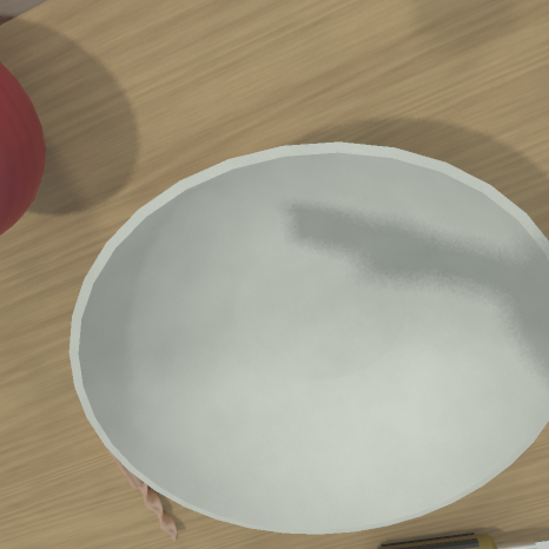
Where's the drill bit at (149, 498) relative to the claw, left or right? left
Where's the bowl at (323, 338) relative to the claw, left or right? right
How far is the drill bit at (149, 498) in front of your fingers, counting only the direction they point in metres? 0.118
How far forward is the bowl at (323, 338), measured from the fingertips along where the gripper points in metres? 0.123
